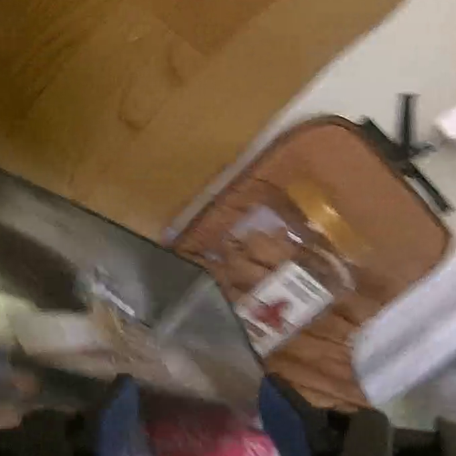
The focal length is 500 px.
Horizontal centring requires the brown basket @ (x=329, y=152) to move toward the left.
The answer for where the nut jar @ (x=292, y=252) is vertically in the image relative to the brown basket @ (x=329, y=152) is down.
